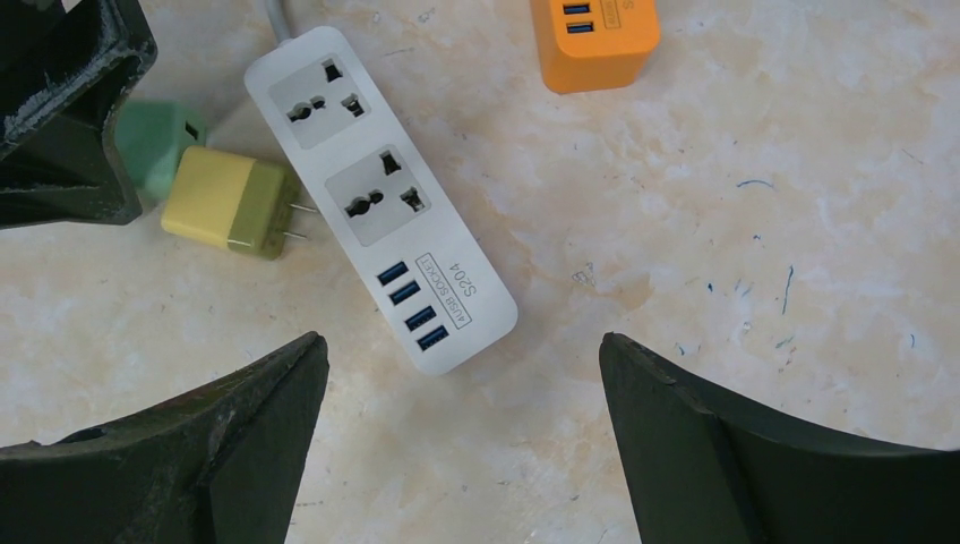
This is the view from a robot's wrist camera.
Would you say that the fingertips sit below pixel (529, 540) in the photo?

no

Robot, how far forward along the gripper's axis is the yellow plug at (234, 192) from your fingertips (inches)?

3.1

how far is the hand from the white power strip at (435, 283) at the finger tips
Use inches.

2.2

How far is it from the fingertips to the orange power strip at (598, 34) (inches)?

6.2

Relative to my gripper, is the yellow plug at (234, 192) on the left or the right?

left

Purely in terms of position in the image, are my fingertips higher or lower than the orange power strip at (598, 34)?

lower

